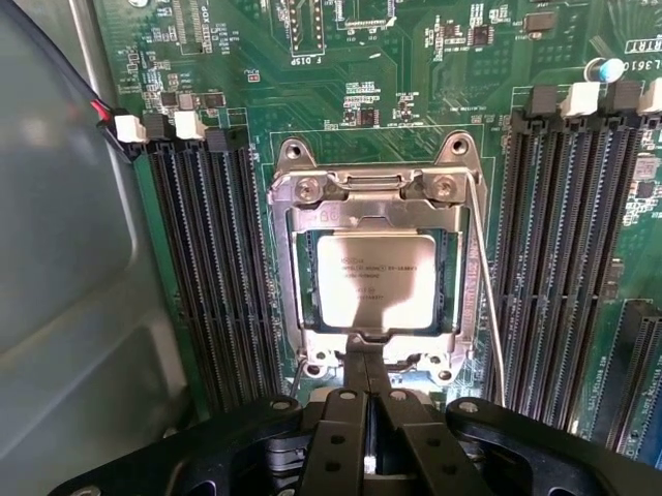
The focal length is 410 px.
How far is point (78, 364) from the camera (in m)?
0.13
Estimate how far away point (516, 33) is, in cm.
12.0
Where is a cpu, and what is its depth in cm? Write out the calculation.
Location: (374, 282)
Opposite edges: (318, 283), (434, 283)
Apparent size = 434 - 318 = 116 px
True size ≈ 4.3 cm
Distance from the camera = focal length × true size / apparent size = 410 × 4.3 / 116 = 15.2 cm
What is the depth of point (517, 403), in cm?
17.0
